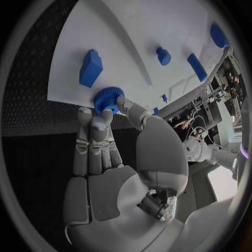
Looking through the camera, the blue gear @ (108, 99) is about 11.3 centimetres away.
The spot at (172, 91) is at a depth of 17.1 centimetres.
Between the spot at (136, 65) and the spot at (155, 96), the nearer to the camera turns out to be the spot at (136, 65).
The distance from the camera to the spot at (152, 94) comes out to 17.5 centimetres.
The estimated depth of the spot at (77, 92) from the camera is 8.8 centimetres.
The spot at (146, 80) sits 11.9 centimetres from the camera.
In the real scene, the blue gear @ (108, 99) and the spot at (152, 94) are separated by 12.3 centimetres, point to point.
